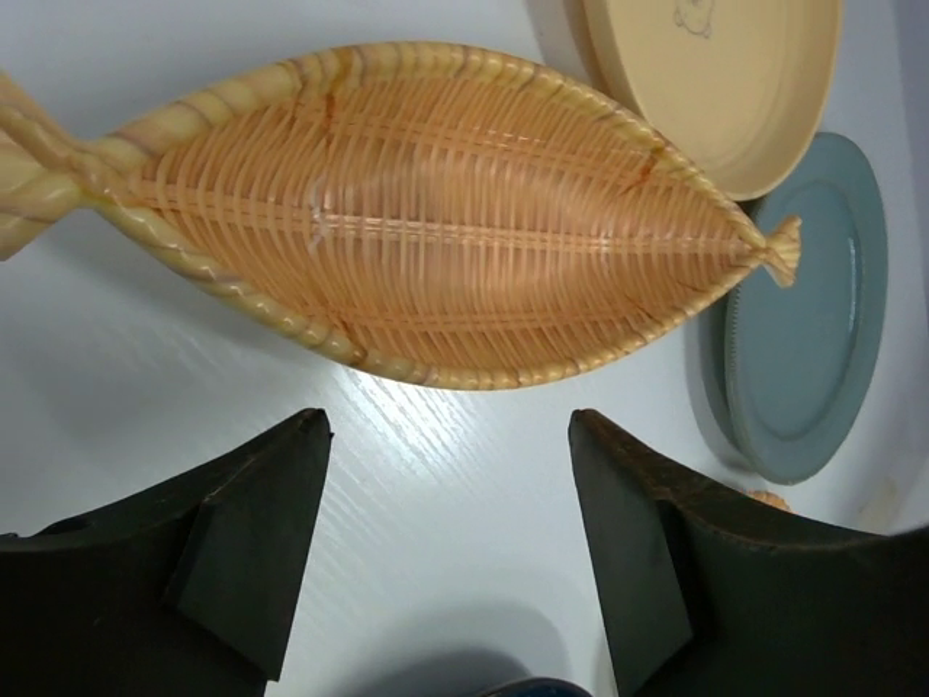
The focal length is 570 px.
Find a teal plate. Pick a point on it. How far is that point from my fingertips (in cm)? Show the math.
Where the fingertips would meet: pixel (446, 418), depth ≈ 14.9 cm
Teal plate: pixel (801, 344), depth ≈ 37.0 cm
Ahead = object depth − fingertip depth = 37.0 − 14.9 = 22.1 cm
Right of the fingertips ≈ 22.5 cm
Down from the fingertips ≈ -2.4 cm
Total distance = √(ahead² + right² + down²) = √(22.1² + 22.5² + (-2.4)²) = 31.6 cm
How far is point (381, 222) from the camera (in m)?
0.177
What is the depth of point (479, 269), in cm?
20.2
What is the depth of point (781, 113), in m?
0.308
